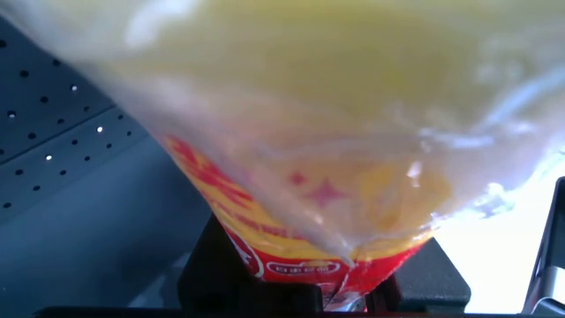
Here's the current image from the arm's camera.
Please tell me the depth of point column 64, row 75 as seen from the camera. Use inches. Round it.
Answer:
10 inches
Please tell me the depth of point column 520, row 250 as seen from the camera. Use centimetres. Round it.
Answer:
38 centimetres
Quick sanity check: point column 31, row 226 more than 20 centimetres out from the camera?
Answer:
yes
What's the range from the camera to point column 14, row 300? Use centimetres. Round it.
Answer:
22 centimetres
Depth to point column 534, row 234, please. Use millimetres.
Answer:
388 millimetres
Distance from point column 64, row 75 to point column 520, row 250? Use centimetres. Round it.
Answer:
56 centimetres
